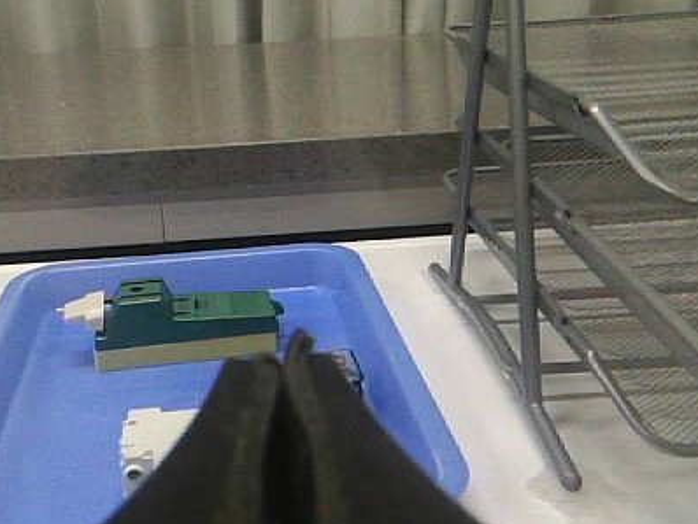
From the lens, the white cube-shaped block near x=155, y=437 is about 42 centimetres away.
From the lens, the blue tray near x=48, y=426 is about 49 centimetres away.
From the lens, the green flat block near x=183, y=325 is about 55 centimetres away.
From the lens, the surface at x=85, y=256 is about 74 centimetres away.
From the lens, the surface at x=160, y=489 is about 8 centimetres away.
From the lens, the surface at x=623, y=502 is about 43 centimetres away.
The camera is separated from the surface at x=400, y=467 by 9 centimetres.
